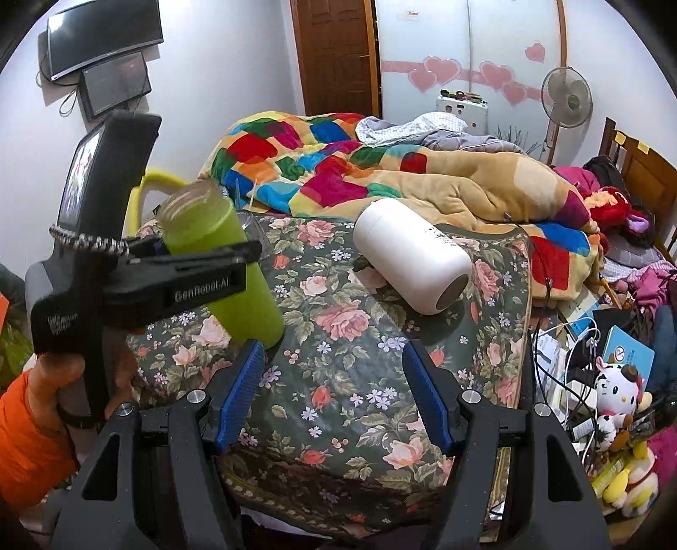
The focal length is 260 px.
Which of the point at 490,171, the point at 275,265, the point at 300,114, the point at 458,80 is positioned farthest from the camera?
the point at 300,114

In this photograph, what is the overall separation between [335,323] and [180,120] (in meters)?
1.699

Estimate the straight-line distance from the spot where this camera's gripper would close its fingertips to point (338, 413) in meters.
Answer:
0.135

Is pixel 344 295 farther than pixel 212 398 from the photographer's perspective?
Yes

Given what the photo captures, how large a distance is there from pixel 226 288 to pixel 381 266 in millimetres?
197

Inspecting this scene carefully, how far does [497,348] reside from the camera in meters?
0.297

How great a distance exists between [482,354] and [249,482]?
1.258 ft

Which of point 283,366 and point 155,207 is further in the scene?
point 155,207

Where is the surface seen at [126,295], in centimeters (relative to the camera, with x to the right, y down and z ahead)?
(-7.9, 0.6, 7.9)

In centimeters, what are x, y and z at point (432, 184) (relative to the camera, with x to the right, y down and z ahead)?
(25.9, -24.0, 59.5)

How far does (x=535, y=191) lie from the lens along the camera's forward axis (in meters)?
0.455

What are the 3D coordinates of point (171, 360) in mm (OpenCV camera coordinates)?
(-207, 105, 284)

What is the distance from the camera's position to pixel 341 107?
2.385 m

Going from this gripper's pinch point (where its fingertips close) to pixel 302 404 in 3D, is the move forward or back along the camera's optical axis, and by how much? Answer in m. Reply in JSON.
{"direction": "forward", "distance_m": 0.108}

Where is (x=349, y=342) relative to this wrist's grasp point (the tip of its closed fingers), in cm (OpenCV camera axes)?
(2.0, 3.1, 14.9)

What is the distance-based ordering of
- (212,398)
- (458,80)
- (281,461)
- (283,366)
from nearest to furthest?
(212,398) → (281,461) → (283,366) → (458,80)

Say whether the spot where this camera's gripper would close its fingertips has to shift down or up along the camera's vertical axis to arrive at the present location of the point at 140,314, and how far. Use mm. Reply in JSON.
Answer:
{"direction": "up", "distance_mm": 23}

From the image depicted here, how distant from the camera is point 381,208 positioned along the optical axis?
0.953ft

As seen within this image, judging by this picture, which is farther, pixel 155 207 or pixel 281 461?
pixel 155 207

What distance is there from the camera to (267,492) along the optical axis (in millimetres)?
293

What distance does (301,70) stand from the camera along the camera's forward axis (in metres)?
2.155

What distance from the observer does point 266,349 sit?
0.284 m

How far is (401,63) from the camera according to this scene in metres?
1.422

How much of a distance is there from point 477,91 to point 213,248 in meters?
2.166

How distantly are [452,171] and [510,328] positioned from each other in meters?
0.473

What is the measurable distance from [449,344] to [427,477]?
14.3 cm

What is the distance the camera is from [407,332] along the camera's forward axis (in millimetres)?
276
